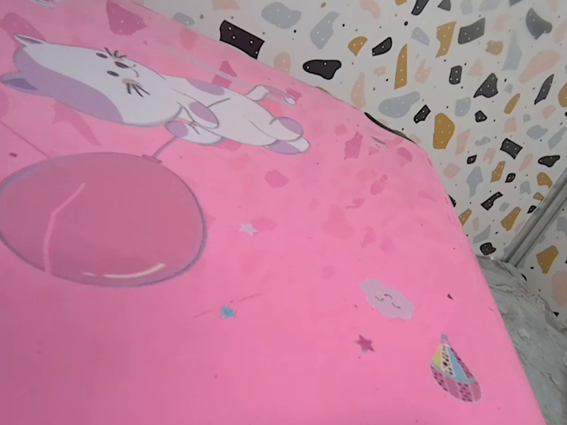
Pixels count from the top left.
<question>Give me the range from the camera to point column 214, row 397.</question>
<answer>about 10.8 centimeters</answer>
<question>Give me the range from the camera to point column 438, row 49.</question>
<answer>about 60.3 centimeters</answer>
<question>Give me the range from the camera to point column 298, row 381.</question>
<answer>about 12.0 centimeters</answer>
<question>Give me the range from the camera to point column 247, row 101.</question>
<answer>about 24.0 centimeters</answer>
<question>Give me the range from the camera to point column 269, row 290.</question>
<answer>about 14.1 centimeters</answer>
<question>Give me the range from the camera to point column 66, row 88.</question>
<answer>about 18.0 centimeters</answer>
